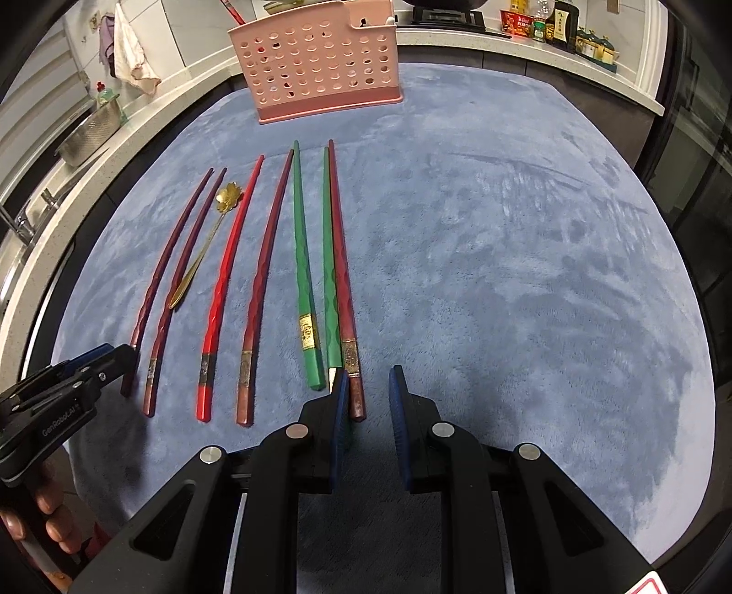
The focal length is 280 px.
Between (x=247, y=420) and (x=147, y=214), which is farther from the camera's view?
(x=147, y=214)

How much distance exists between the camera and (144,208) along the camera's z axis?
0.254 metres

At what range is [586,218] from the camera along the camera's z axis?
0.165 meters

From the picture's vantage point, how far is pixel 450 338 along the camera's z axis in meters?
0.138

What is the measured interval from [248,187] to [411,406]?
223 mm

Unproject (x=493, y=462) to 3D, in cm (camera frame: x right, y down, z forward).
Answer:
(3.7, 4.6, 6.8)

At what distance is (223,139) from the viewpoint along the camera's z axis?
296 millimetres

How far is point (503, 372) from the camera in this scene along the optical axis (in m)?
0.126

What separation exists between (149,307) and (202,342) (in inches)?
2.95

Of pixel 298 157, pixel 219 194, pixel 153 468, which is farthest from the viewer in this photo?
pixel 298 157

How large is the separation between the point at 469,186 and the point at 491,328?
0.377 ft

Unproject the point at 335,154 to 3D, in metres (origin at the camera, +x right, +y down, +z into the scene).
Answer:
(-0.029, -0.137, 0.228)

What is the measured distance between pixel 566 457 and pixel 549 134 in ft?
1.041

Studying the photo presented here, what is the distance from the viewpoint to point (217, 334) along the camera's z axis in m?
0.155

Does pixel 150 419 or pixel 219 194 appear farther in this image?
pixel 219 194

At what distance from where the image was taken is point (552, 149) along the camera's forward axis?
0.210 m

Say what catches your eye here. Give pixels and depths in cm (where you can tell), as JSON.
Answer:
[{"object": "dark red chopstick", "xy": [341, 256], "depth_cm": 16.9}, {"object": "pink perforated utensil holder", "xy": [320, 64]}, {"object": "mat", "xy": [503, 274], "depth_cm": 15.1}]

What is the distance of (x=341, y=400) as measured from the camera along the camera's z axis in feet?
0.329
